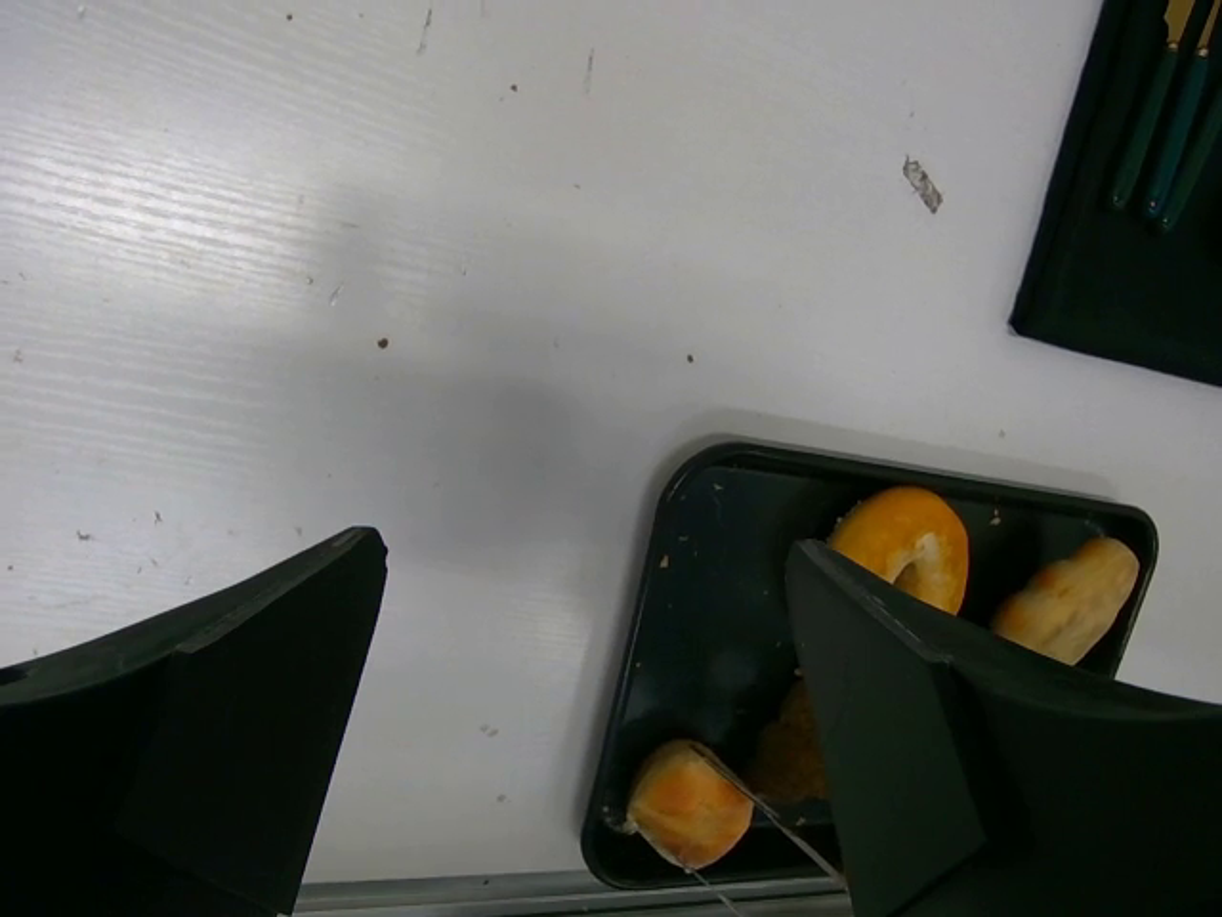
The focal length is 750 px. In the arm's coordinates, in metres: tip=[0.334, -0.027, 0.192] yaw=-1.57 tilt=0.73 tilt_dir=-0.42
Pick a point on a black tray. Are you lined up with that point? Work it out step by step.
Black tray: at (711, 660)
Spot straight below the gripper: (450, 414)
Offset right in the picture ≈ 0.128 m
Offset up in the picture ≈ -0.134 m
Picture right, in the arm's axes = (cos(yaw), sin(yaw)) = (cos(-1.57), sin(-1.57)) = (0.001, -1.000)
Picture up, in the arm's axes = (-sin(yaw), cos(yaw)) = (1.000, 0.001)
Move = offset right × picture right + offset up × picture up = 0.128 × (0.001, -1.000) + (-0.134) × (1.000, 0.001) = (-0.134, -0.128) m
Target = tip + move = (0.334, -0.027) + (-0.134, -0.128) = (0.200, -0.155) m
Distance to move = √((-0.134)² + (-0.128)²) = 0.185 m
Lined up (within 0.02 m)? 0.185 ≥ 0.02, so no
